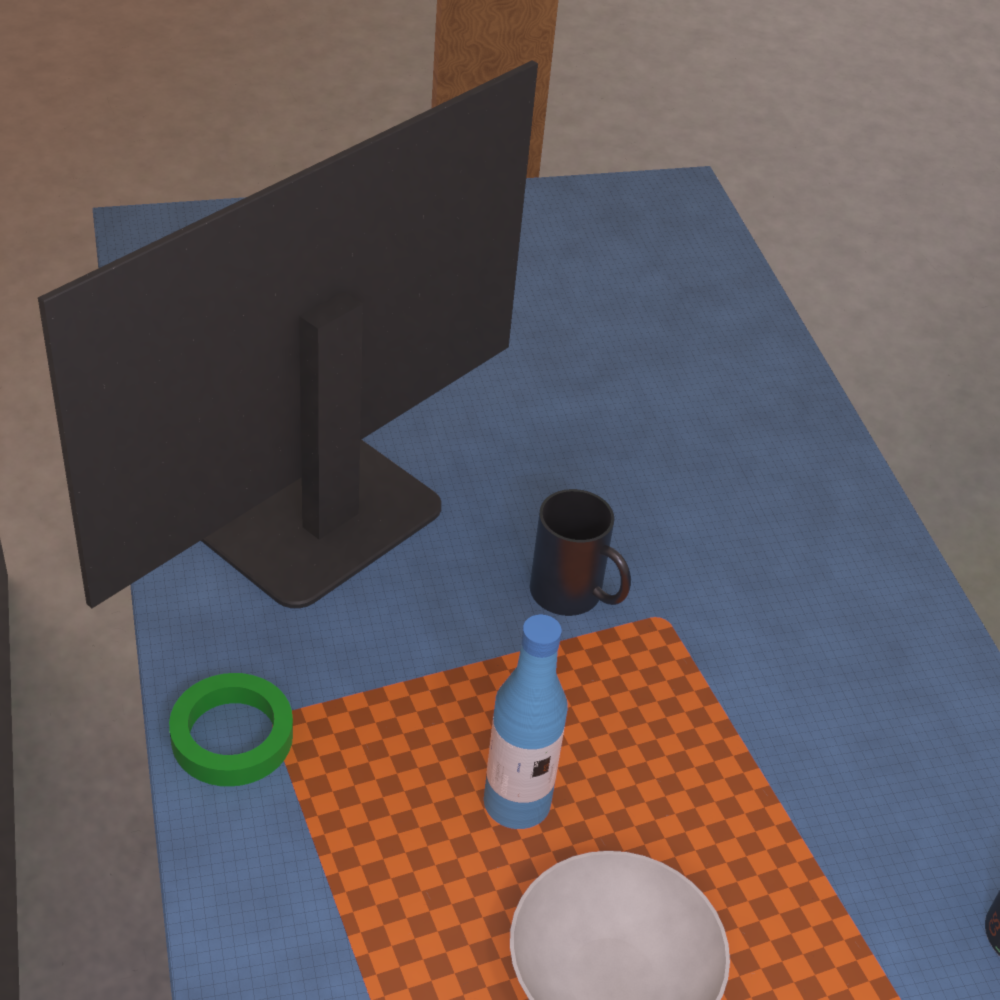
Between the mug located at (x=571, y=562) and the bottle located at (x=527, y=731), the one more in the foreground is the bottle.
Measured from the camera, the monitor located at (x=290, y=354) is 1.43 metres away.
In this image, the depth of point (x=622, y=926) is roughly 1.30 metres.
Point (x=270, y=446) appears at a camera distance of 1.49 metres.
